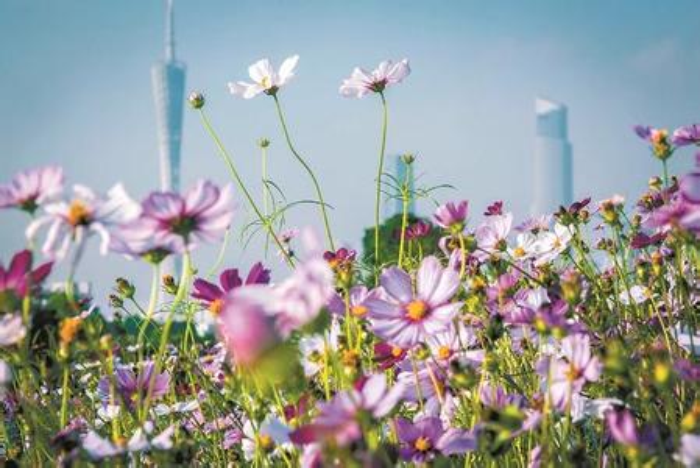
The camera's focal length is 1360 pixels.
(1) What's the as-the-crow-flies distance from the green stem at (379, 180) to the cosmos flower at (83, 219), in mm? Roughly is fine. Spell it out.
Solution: five hundred forty-one millimetres
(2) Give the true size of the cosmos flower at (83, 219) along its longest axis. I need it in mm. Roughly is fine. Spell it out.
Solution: seventy-three millimetres
